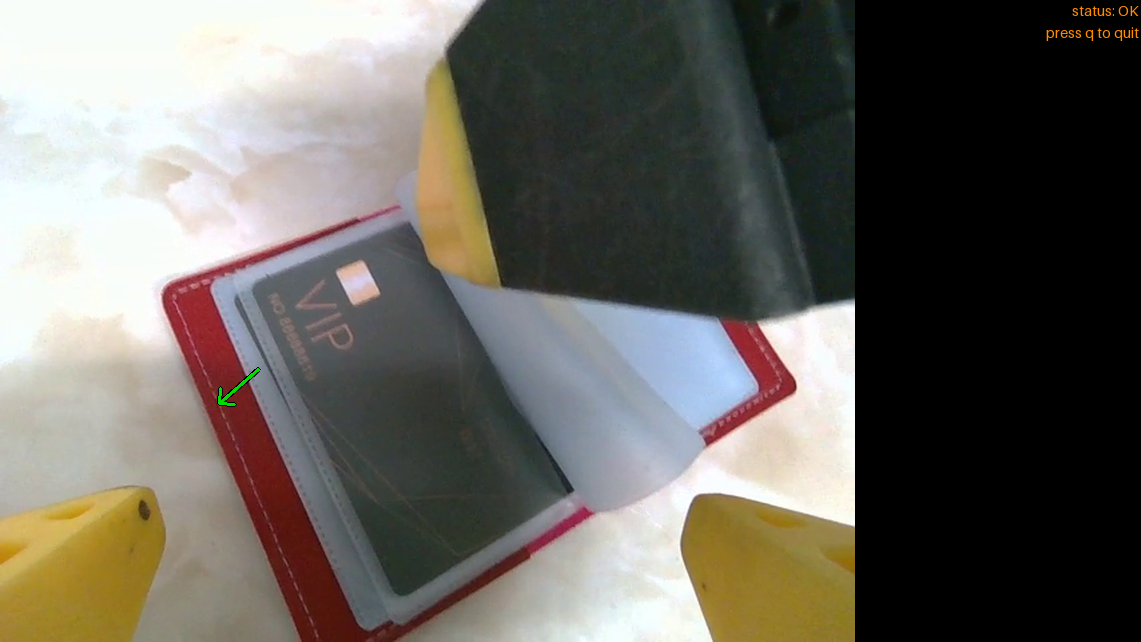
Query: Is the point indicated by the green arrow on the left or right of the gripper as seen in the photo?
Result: The side of the gripper that the point indicated by the green arrow is on is the left.
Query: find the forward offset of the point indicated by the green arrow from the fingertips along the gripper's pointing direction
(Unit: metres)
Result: The remaining forward travel before the fingers are even with the point indicated by the green arrow is 0.043 metres.
